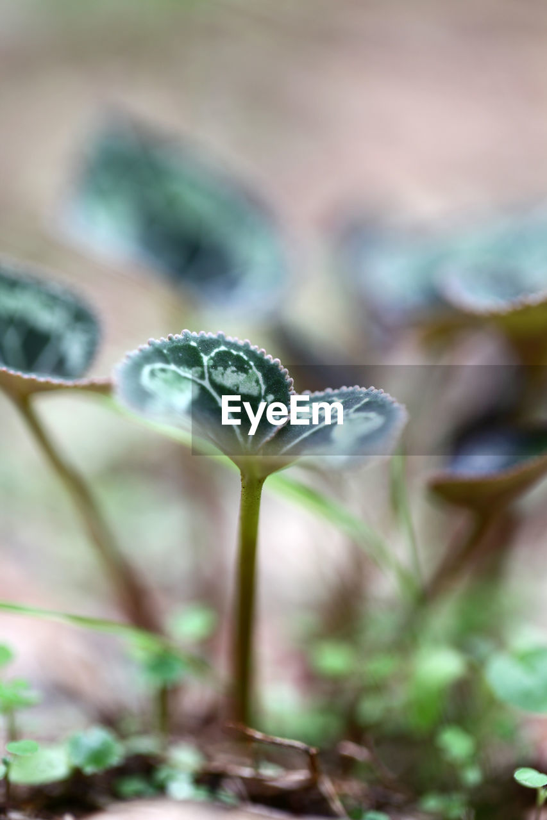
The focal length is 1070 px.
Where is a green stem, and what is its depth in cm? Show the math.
Position in the image: (245, 596)
Opposite edges: (240, 722), (251, 476)
Size in pixels = sqrt((251 - 240)^2 + (722 - 476)^2) = 246 px
Actual size ≈ 3.1 cm
Distance from the camera = focal length * actual size / size in pixels = 1070 * 3.1 / 246 = 13.5 cm
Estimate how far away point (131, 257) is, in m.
0.184
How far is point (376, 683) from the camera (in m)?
0.150
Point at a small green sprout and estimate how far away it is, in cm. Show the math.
Position in the image: (253, 435)
Opposite edges: (217, 334), (249, 717)
Size in pixels = sqrt((249 - 217)^2 + (717 - 334)^2) = 384 px
Actual size ≈ 4.4 cm
Distance from the camera = focal length * actual size / size in pixels = 1070 * 4.4 / 384 = 12.3 cm
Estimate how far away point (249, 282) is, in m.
0.190
